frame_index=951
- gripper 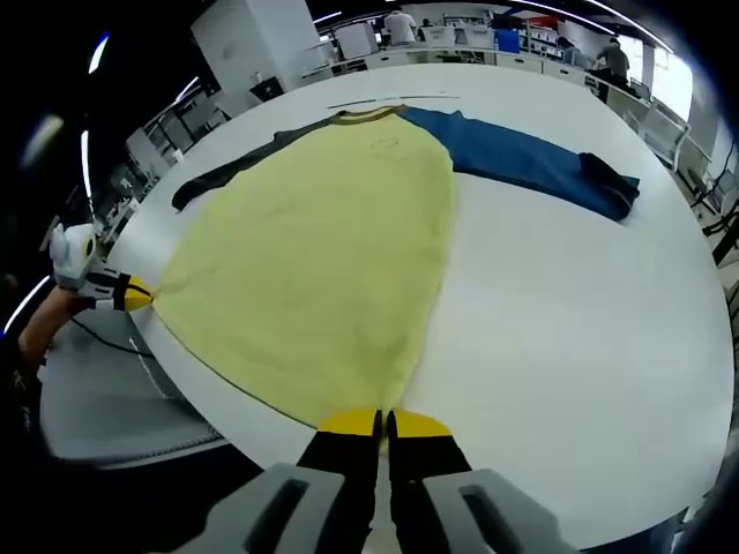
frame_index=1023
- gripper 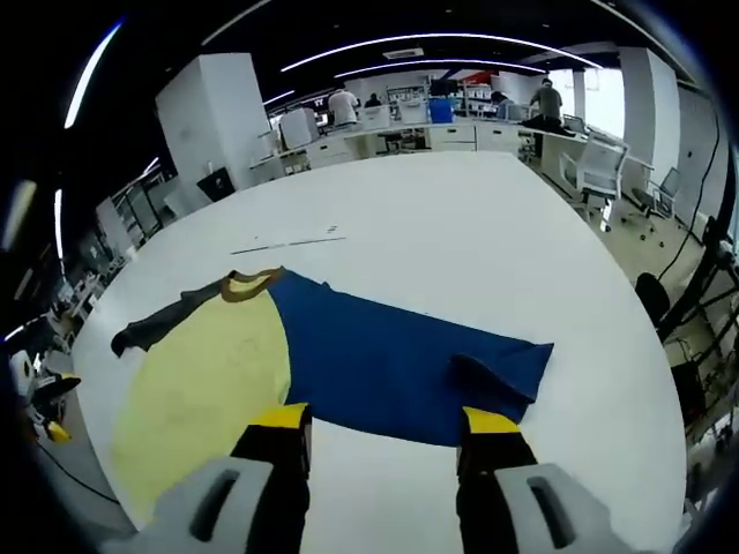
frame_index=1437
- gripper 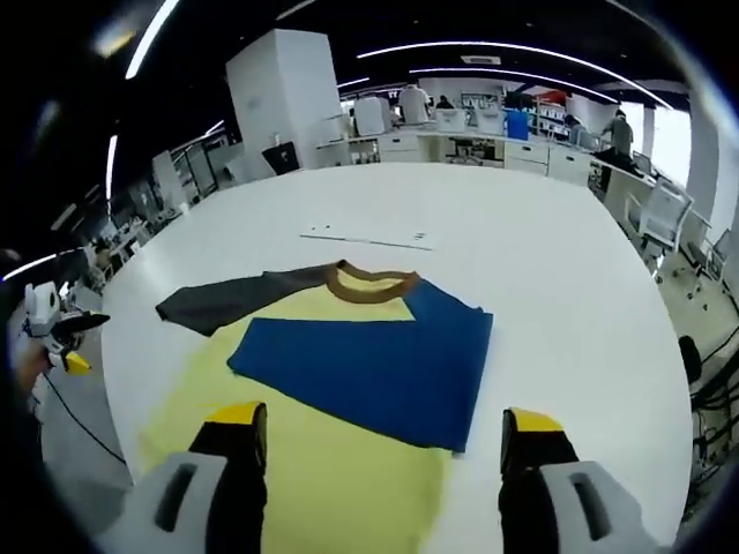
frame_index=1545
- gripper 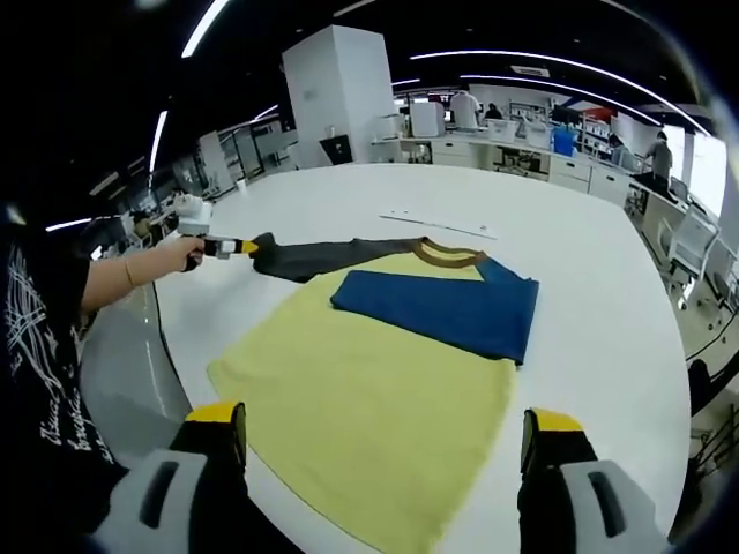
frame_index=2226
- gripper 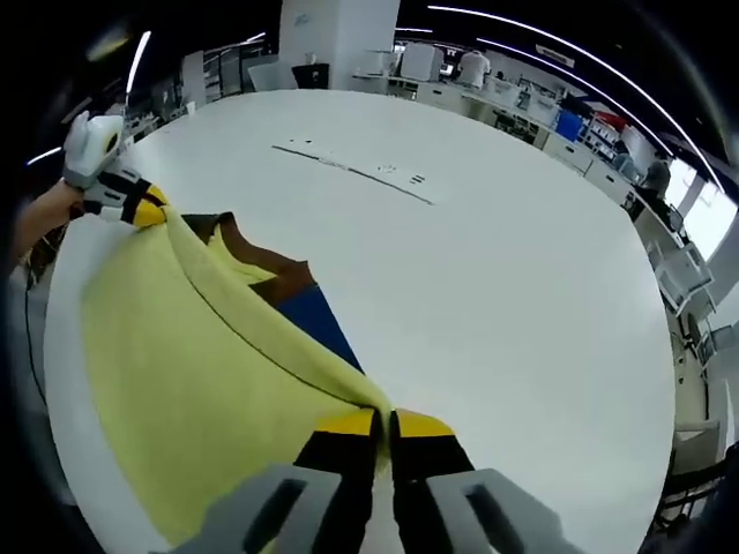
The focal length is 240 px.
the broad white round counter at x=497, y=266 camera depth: 7.7 in.
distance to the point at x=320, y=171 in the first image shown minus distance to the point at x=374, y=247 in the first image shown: 3.2 in.
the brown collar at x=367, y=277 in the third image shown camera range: 13.5 in.
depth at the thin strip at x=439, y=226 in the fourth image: 20.2 in.
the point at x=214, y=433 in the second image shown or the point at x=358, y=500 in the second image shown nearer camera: The point at x=358, y=500 in the second image shown.
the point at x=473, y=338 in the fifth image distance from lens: 6.1 in.
